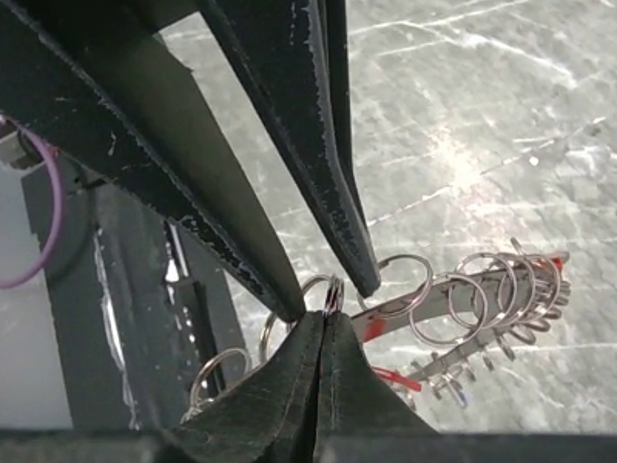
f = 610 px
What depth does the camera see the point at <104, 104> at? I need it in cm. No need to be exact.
~10 centimeters.
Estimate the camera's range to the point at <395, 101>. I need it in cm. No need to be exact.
~50 centimeters.
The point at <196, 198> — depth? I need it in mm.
~120 millimeters.
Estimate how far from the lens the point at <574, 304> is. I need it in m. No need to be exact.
~0.40 meters.
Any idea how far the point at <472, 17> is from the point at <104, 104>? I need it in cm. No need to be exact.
~46 centimeters.
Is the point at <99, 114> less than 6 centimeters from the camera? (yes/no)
No.
